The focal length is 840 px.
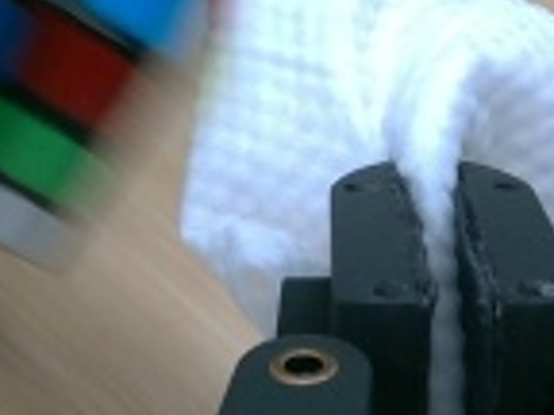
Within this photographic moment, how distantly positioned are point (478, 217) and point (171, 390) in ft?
0.45

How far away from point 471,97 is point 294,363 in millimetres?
49

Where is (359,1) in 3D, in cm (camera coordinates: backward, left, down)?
(-13.1, -1.3, -3.3)

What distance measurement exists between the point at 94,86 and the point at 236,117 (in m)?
0.02

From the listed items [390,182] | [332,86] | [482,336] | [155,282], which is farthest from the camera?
[155,282]

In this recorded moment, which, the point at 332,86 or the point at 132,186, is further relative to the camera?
the point at 132,186

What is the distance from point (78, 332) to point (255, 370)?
168mm

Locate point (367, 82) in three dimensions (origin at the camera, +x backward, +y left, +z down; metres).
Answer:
(-0.119, -0.013, -0.018)

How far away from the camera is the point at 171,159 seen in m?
0.27

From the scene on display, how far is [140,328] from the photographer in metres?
0.23

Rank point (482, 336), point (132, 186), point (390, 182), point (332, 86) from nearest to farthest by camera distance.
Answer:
point (482, 336)
point (390, 182)
point (332, 86)
point (132, 186)

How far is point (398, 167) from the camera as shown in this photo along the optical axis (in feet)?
0.34

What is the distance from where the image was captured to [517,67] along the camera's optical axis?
0.11 metres

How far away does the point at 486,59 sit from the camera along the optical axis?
106 mm

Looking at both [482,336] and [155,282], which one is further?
[155,282]

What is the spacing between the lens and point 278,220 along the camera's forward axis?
0.12 meters

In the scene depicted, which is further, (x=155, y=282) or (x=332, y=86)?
(x=155, y=282)

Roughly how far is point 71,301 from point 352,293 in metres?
0.17

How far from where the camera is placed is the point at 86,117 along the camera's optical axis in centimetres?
13.1

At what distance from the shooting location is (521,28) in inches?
4.43

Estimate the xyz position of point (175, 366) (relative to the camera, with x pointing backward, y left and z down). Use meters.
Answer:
(-0.214, 0.025, 0.040)

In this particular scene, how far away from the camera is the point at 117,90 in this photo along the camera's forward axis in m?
0.13

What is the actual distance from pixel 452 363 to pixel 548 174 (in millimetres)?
38
